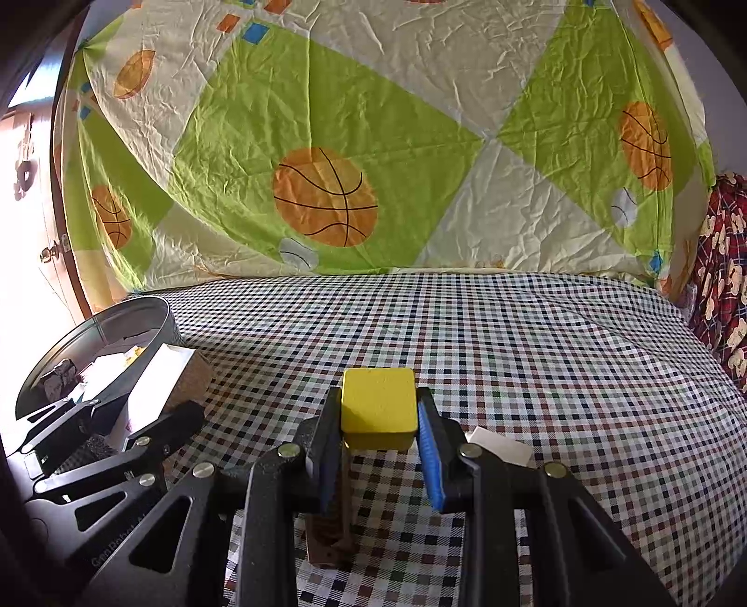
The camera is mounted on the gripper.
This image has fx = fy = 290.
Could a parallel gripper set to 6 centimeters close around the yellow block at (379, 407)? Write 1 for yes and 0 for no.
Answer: 1
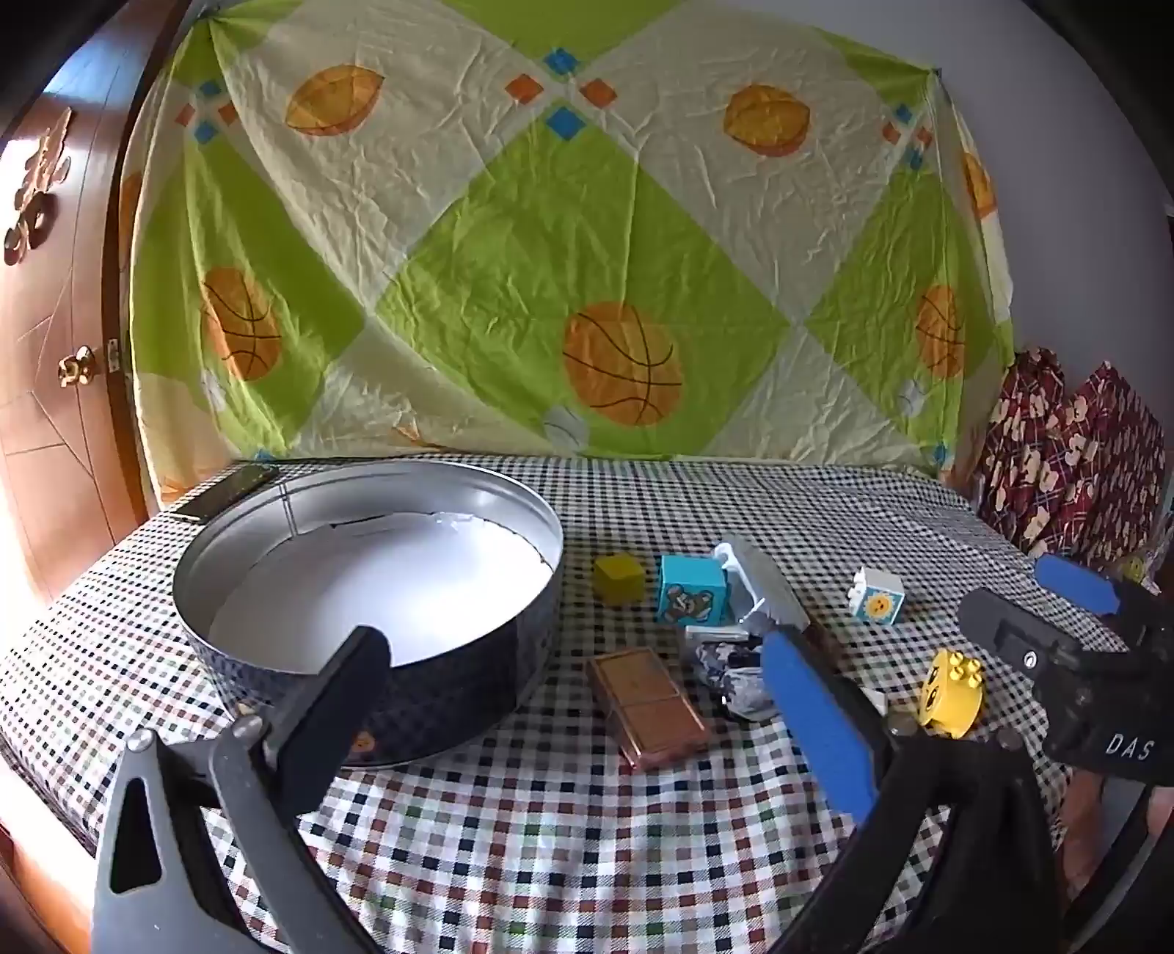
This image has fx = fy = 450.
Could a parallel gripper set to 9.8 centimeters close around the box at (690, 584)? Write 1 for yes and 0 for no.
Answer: 1
